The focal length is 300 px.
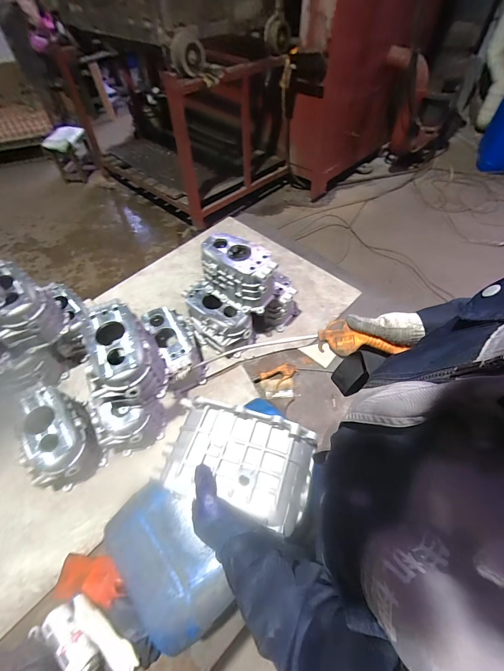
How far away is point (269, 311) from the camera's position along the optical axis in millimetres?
1071

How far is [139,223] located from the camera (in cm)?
255.4

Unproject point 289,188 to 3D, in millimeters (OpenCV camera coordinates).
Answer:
(308, -1204, 2463)

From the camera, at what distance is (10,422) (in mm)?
892

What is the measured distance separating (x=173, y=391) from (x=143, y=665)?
0.62 metres

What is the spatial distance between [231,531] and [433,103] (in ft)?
7.77

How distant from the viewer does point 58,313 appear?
1008 millimetres

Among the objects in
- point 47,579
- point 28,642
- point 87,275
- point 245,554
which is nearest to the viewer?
point 245,554

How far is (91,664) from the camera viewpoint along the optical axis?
622 mm

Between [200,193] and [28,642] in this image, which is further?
[200,193]

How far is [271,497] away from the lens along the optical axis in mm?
466

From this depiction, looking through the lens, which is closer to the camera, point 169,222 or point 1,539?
point 1,539

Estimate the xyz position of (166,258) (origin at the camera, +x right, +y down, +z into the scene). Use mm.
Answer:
(-403, -362, 1424)

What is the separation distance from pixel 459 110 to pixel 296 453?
2733 mm

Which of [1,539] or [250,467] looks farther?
[1,539]

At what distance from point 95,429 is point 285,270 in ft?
3.03

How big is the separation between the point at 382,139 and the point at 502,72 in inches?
27.28

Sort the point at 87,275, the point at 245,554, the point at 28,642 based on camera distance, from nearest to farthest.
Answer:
1. the point at 245,554
2. the point at 28,642
3. the point at 87,275

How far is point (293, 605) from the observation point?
31.0cm

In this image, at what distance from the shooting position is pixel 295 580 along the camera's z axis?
32.6 cm

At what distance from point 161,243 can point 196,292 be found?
1476 mm

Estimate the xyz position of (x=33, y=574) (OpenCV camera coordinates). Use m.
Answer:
(-0.527, 0.578, 0.729)

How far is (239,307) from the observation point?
99.7 cm
